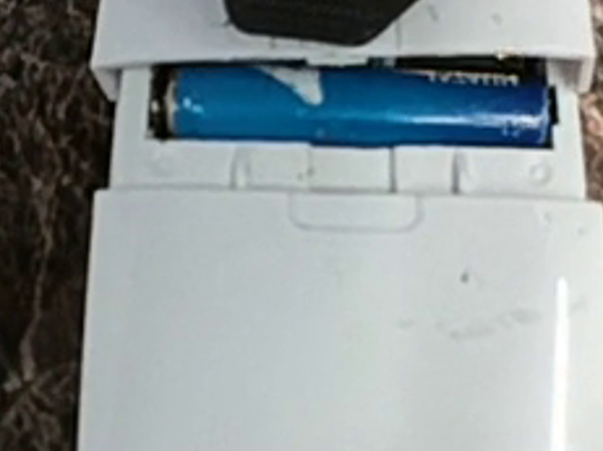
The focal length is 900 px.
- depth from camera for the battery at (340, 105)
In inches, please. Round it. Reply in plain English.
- The battery at (340, 105) appears at a camera distance of 4 in.
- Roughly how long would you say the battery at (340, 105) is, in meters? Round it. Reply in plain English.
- The length of the battery at (340, 105) is about 0.04 m.
